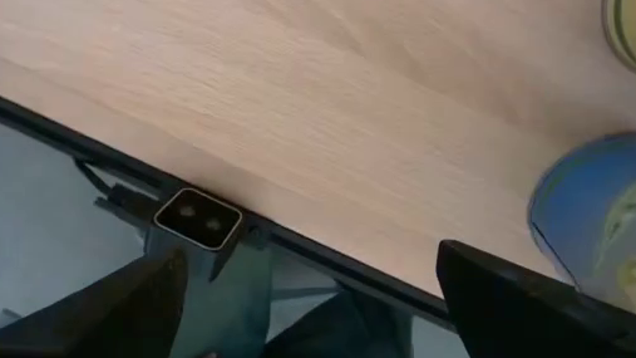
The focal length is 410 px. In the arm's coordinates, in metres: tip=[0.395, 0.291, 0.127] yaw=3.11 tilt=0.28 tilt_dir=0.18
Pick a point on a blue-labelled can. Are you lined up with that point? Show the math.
Blue-labelled can: pixel (607, 200)
Spot straight below the gripper: (360, 141)
Gap right in the picture ≈ 0.082 m
Gap up in the picture ≈ 0.007 m (as if seen from straight overhead; perspective puts the point's pixel below the landing spot)
Picture right, in the arm's axes = (cos(yaw), sin(yaw)) = (cos(3.11), sin(3.11)) = (-1.000, 0.032)
Picture up, in the arm's axes = (-sin(yaw), cos(yaw)) = (-0.032, -1.000)
Move = gap right × picture right + gap up × picture up = 0.082 × (-1.000, 0.032) + 0.007 × (-0.032, -1.000) = (-0.082, -0.004) m
Target = tip + move = (0.395, 0.291) + (-0.082, -0.004) = (0.313, 0.287) m
Length of the move = √((-0.082)² + (-0.004)²) = 0.082 m
Lined up (within 0.02 m)? 0.082 ≥ 0.02, so no
